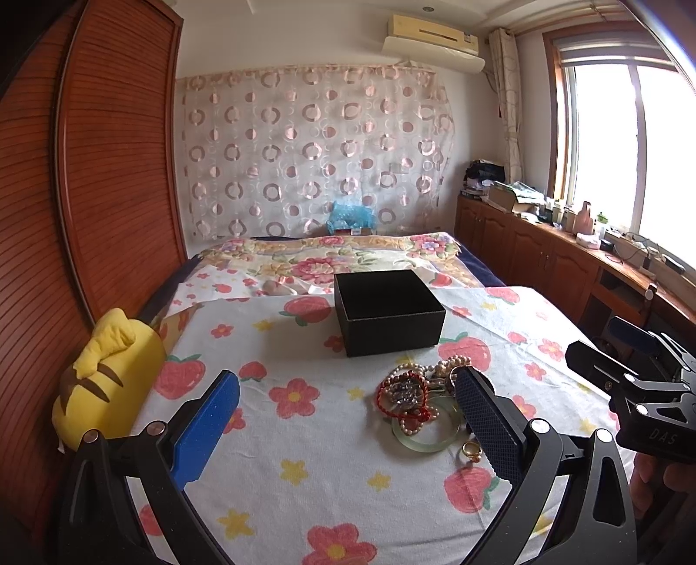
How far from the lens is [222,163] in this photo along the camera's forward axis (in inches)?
69.65

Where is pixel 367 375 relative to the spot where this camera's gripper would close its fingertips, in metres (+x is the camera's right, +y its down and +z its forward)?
(0.023, 0.058, 0.172)

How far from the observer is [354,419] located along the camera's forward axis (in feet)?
0.814

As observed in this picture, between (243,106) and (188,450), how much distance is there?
7.445 feet

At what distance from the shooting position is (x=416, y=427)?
0.235 meters

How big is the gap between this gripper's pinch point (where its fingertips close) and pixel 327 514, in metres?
0.143

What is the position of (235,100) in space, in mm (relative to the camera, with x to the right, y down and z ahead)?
(-878, -1520, 1534)

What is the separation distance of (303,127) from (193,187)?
1012mm

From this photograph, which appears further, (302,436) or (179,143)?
(179,143)

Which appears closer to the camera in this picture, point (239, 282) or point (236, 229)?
point (239, 282)

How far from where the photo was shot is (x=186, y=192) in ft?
5.947

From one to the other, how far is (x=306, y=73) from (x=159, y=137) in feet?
4.383

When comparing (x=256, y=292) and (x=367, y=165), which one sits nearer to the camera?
(x=256, y=292)

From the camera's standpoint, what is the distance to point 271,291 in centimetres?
99.8

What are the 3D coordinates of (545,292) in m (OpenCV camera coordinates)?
(1.168, -0.021, 1.269)

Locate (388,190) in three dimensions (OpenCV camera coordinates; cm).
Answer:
(33.6, -87.4, 207.8)

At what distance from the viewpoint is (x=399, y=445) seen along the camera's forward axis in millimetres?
219

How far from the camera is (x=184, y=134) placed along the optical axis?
1.575m

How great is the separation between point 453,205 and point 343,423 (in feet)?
7.735

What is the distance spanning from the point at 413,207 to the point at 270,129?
52.76 inches

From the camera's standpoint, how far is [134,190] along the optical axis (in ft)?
2.358

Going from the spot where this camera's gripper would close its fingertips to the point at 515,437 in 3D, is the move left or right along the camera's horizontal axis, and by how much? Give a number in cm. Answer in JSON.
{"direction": "right", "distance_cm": 4.9}

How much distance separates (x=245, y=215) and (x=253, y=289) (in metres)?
1.255

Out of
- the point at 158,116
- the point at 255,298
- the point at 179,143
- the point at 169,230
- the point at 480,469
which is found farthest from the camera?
the point at 179,143

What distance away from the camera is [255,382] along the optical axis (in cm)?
28.6

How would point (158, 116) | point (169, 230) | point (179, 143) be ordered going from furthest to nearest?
1. point (179, 143)
2. point (169, 230)
3. point (158, 116)

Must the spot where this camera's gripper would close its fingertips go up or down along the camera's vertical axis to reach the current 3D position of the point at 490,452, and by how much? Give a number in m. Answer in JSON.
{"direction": "down", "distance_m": 0.017}
